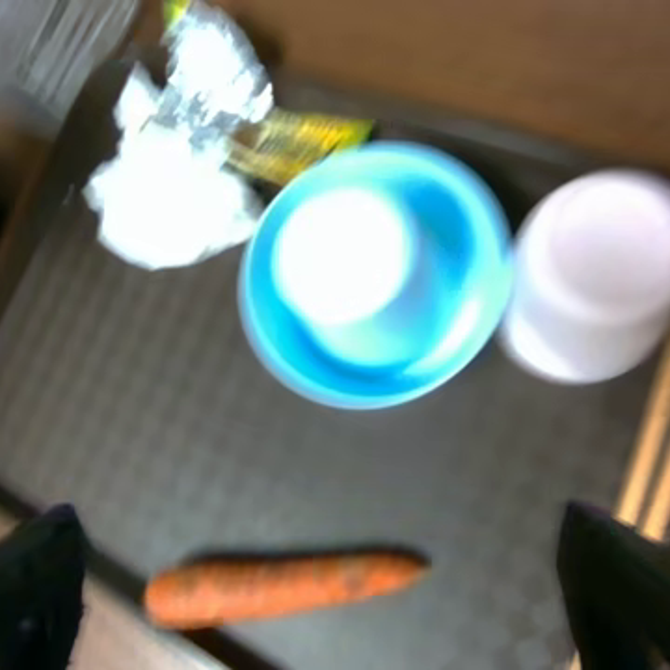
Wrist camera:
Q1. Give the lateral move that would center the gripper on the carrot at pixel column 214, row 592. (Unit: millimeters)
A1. 44 millimeters left

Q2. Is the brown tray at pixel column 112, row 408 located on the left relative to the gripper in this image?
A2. Yes

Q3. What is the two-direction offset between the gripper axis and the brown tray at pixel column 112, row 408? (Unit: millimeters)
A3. 114 millimeters left; 113 millimeters down

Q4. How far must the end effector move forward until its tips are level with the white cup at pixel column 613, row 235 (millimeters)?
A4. About 134 millimeters

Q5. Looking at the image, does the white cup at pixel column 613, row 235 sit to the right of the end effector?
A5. Yes

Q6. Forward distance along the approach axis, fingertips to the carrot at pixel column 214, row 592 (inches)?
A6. About 5.3 inches

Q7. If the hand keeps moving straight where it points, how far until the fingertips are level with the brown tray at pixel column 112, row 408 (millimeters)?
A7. About 225 millimeters

